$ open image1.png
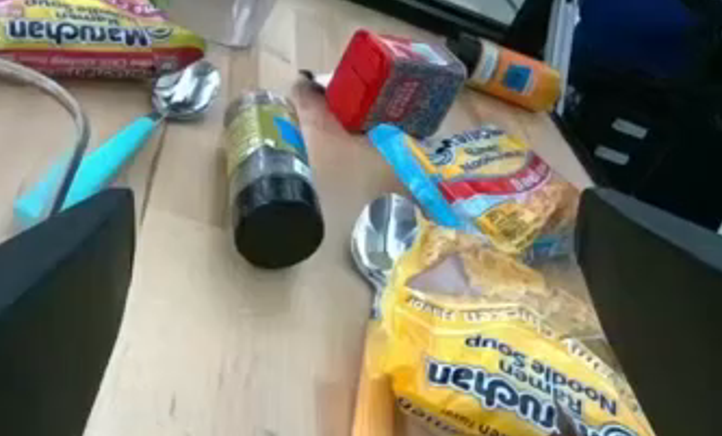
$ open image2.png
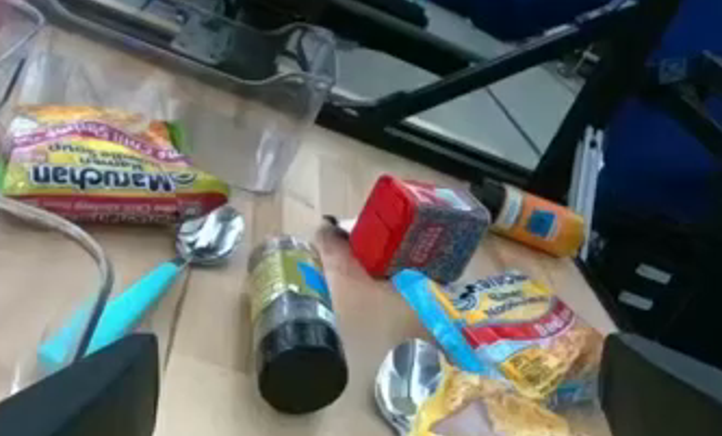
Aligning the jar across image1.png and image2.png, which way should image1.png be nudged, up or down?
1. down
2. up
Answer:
1
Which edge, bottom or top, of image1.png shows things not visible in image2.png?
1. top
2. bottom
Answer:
2
